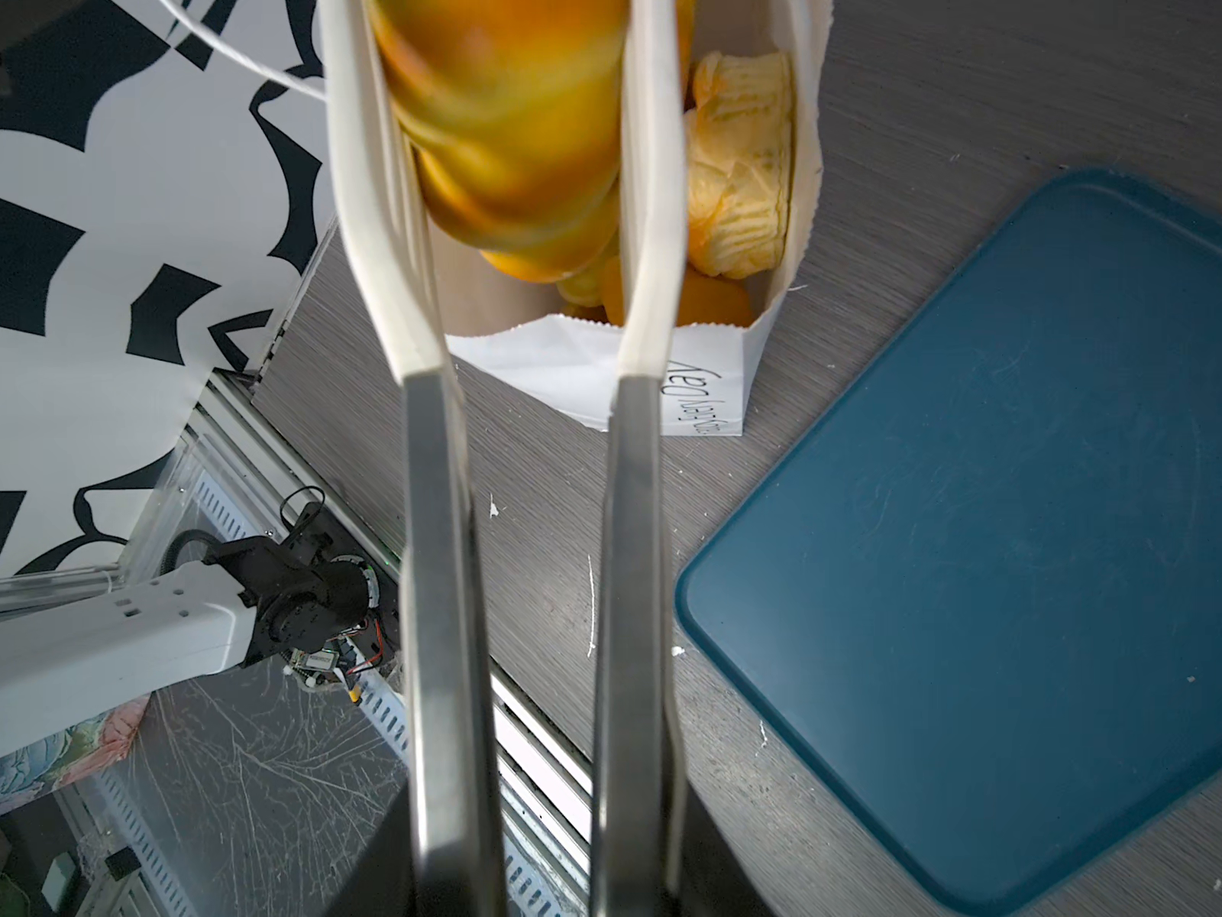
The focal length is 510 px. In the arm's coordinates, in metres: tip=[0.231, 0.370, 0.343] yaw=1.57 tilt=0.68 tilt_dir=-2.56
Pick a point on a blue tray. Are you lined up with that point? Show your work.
Blue tray: pixel (1000, 597)
Where the gripper would land if lowered straight down: (541, 758)
Gap right in the image: about 0.171 m
Gap up in the image: about -0.007 m (measured in the arm's xy plane; from this camera angle, the point appears above the landing spot)
Image right, in the arm's axes = (cos(yaw), sin(yaw)) = (cos(1.57), sin(1.57)) = (0.001, 1.000)
Image up, in the arm's axes = (-sin(yaw), cos(yaw)) = (-1.000, 0.001)
Move = gap right * image right + gap up * image up = 0.171 * (0.001, 1.000) + (-0.007) * (-1.000, 0.001) = (0.007, 0.171) m
Goal = tip + move = (0.231, 0.370) + (0.007, 0.171) = (0.238, 0.541) m
Length of the move = sqrt(0.007^2 + 0.171^2) = 0.171 m
Lined up (within 0.02 m)? 0.171 >= 0.02, so no
